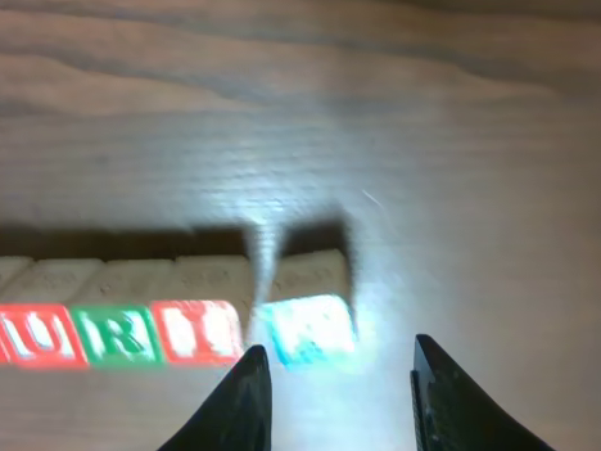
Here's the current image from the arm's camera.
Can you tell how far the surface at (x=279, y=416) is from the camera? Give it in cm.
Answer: 22.1 cm
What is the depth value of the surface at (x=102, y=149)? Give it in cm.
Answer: 15.8 cm
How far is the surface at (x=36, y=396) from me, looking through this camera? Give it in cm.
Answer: 22.5 cm
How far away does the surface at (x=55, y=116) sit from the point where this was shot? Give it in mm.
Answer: 154 mm
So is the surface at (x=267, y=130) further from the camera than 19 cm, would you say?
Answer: No
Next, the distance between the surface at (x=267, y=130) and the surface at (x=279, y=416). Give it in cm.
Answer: 15.2 cm
